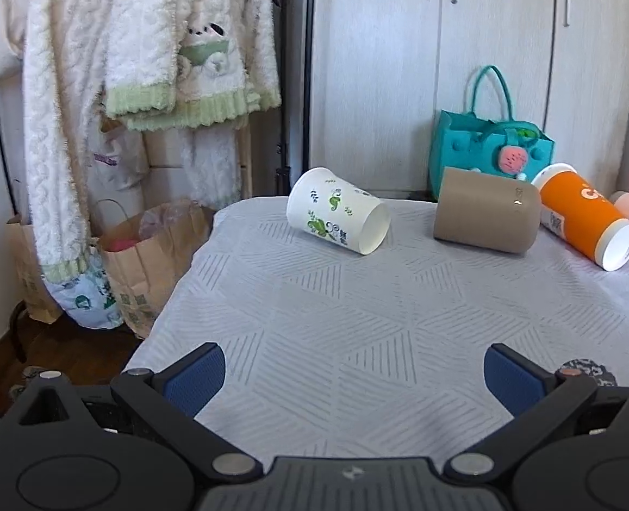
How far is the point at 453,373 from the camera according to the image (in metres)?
0.232

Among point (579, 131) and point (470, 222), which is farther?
point (579, 131)

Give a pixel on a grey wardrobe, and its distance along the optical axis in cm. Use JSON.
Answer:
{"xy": [454, 52], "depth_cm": 92.1}

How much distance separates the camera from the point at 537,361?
0.773 ft

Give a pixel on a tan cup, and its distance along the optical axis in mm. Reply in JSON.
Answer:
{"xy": [486, 217], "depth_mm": 355}

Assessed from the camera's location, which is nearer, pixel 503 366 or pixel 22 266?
pixel 503 366

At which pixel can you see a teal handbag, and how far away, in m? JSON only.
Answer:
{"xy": [486, 145], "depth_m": 0.837}

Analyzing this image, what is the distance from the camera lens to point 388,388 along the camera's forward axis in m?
0.223

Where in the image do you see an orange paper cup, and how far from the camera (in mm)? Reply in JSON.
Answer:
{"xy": [585, 223], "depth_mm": 358}

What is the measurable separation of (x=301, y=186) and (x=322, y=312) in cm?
13.4

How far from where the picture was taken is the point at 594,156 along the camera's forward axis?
3.393 ft

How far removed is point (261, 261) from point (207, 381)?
239mm

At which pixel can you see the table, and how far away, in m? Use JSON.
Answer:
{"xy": [345, 318], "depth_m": 0.286}

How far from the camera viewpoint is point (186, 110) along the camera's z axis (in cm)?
67.7

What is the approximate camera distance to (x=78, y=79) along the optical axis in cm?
68.6

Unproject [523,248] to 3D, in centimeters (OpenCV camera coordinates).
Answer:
(20.5, -0.7, 36.0)

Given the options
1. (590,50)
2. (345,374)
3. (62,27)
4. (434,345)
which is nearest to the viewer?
(345,374)

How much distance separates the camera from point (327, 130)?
1.027 metres

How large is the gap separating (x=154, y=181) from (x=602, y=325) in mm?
1276

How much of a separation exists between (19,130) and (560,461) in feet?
4.725

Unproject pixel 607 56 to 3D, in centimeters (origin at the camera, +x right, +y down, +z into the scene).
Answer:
(88.0, -61.6, 88.1)

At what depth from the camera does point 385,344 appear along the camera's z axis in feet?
0.852
